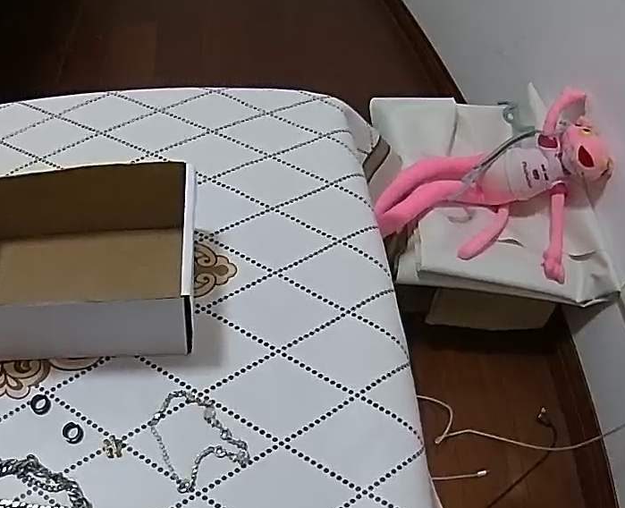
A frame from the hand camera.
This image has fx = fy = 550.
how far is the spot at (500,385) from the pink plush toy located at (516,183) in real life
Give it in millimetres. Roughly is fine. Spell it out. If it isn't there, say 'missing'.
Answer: three hundred thirty-eight millimetres
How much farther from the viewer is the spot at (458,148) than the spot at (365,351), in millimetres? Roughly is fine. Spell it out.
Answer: five hundred seventy-two millimetres
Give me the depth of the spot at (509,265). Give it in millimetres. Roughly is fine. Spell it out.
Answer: eight hundred four millimetres
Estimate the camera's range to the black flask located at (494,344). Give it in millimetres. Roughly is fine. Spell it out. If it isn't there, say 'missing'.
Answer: missing
